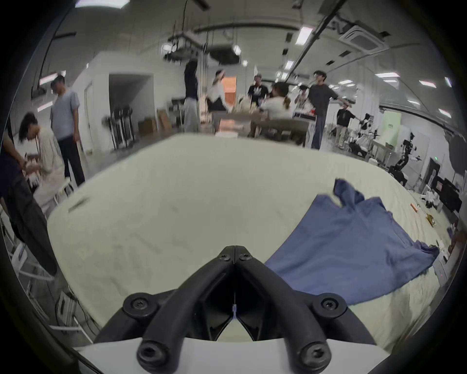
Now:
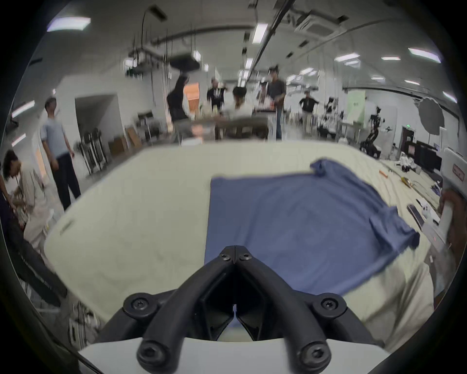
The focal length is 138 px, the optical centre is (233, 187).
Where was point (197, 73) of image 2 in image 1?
[235, 67]
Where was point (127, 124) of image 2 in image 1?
[160, 106]
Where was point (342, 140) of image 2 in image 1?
[372, 161]
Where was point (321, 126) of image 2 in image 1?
[353, 141]
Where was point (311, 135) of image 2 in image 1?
[342, 149]
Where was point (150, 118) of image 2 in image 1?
[183, 105]
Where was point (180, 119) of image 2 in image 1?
[216, 110]
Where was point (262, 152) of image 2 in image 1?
[307, 161]
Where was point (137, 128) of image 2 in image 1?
[169, 112]
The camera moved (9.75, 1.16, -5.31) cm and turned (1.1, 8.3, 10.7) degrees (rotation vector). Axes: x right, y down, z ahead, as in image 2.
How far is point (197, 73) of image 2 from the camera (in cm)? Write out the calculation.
Match in image 1: (235, 67)
Lens distortion: too large to triangulate
Depth by eye ≈ 502.8 cm
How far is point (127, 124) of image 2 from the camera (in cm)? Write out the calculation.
Match in image 1: (160, 106)
Lens distortion: too large to triangulate
Depth by eye ≈ 395.1 cm
